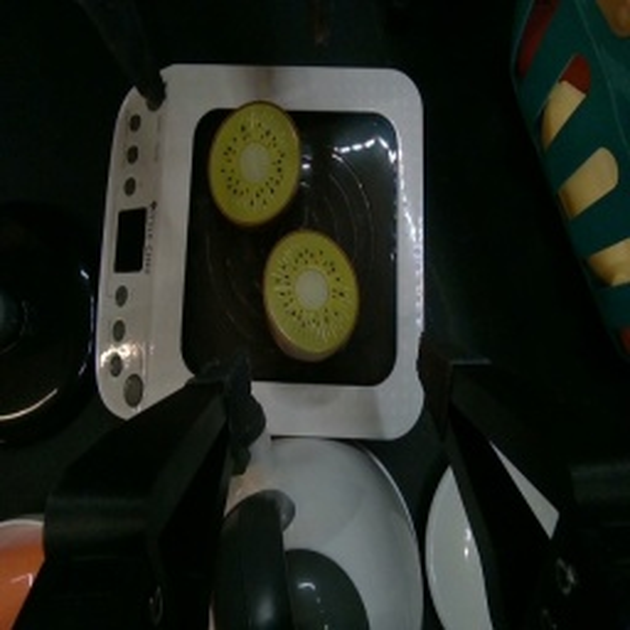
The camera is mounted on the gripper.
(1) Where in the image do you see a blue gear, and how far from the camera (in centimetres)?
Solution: I can't spot any blue gear.
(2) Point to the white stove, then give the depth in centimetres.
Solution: (x=139, y=274), 22 cm
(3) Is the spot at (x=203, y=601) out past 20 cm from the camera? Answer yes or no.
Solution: no
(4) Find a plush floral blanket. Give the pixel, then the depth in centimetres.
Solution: There isn't a plush floral blanket in this view.
